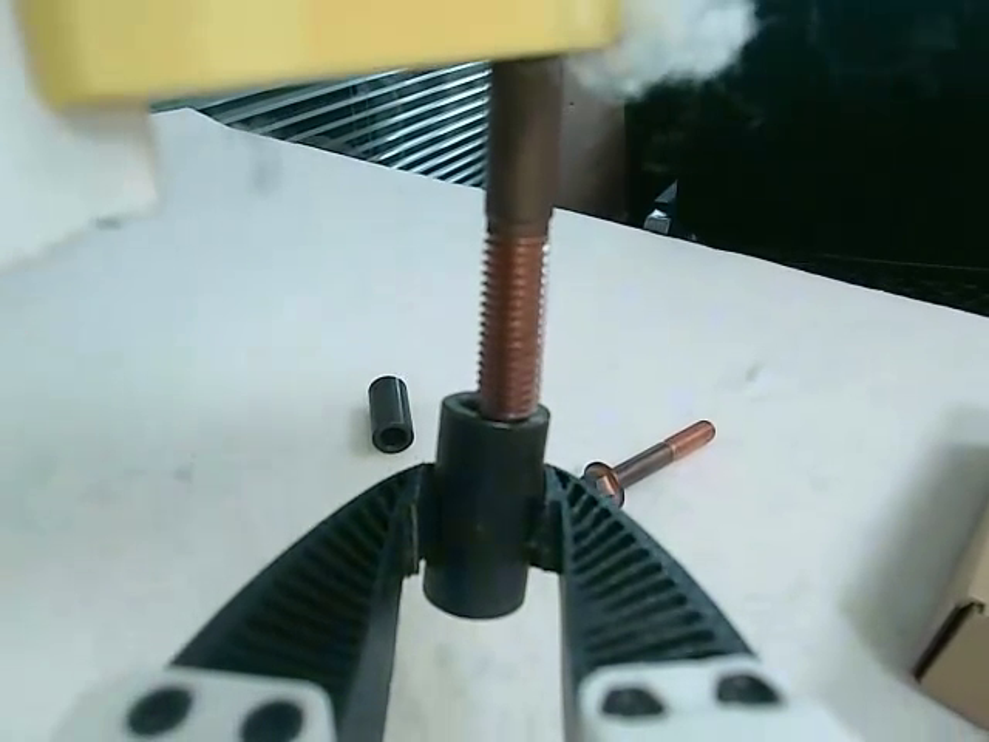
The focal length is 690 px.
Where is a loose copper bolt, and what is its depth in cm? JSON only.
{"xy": [655, 458], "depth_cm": 29.2}
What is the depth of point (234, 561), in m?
0.261
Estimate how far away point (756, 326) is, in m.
0.402
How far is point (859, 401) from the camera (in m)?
0.344
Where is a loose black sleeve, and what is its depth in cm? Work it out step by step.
Pixel: (391, 415)
Edge pixels: (369, 416), (410, 412)
Span in pixels = √((410 − 369)² + (416 − 412)²) = 41 px
True span ≈ 1.8 cm
Distance = focal length × true span ÷ span in pixels = 690 × 1.8 ÷ 41 = 30.3 cm
